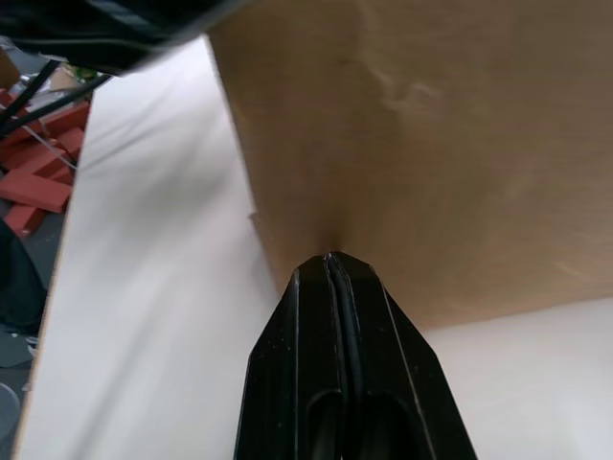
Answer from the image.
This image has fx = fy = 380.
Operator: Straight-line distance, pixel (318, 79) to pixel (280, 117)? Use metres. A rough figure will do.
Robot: about 0.01 metres
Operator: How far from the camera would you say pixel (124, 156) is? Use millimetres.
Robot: about 260 millimetres
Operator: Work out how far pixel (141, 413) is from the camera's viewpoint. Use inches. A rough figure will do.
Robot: about 6 inches
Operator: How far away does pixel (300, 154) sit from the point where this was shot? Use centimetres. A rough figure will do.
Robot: about 8 centimetres
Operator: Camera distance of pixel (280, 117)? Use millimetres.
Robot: about 79 millimetres
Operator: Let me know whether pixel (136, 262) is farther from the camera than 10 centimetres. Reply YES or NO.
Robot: YES
